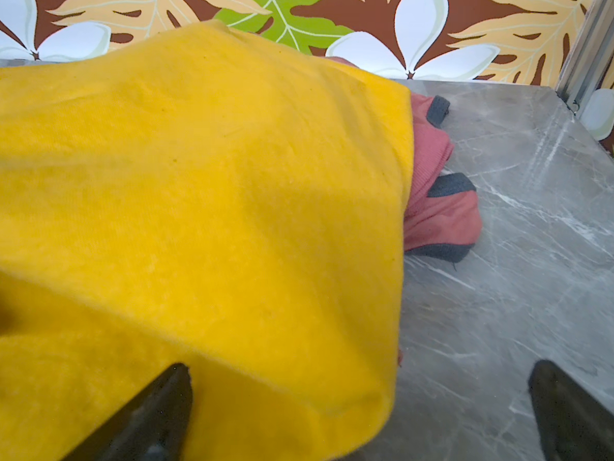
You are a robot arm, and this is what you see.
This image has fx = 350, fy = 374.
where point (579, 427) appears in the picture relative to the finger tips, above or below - Below.
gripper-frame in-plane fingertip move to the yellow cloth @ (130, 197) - Left 0.06 m, up 0.04 m.
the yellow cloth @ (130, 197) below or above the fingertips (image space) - Above.
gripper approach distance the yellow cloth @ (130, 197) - 0.02 m.
